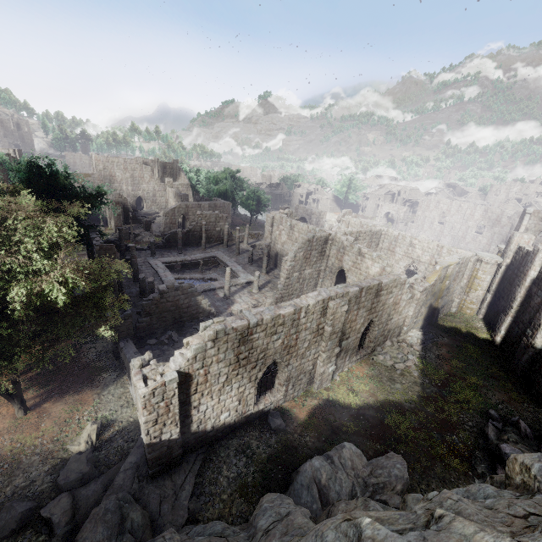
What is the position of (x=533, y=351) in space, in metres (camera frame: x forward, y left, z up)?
(18.11, -17.52, -5.40)

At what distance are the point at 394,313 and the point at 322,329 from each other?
8027 millimetres

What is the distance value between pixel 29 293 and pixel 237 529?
10613mm

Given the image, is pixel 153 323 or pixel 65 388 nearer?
pixel 65 388

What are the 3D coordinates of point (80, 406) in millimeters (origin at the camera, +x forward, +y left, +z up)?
(15180, 10649, -7566)

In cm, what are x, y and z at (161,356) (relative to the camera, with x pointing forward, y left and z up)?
(1864, 754, -585)

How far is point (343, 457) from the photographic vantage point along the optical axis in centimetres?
1127

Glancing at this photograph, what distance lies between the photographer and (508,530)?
4.29 metres

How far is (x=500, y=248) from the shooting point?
30109mm

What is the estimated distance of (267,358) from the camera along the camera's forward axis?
526 inches

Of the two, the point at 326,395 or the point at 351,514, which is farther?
the point at 326,395

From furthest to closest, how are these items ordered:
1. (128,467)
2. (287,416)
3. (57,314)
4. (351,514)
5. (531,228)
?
(531,228) > (287,416) > (57,314) > (128,467) > (351,514)

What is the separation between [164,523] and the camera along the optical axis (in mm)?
10000

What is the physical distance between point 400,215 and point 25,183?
2927 inches

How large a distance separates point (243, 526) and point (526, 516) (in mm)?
7274

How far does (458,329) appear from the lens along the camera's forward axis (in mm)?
24266

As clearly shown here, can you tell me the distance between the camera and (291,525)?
7.21 m

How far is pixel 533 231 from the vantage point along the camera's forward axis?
31.9 m

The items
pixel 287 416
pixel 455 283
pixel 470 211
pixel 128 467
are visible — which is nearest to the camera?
pixel 128 467

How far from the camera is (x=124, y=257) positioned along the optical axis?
33062mm

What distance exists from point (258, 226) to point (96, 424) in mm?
53919

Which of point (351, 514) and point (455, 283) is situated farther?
point (455, 283)

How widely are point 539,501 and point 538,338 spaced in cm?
1803
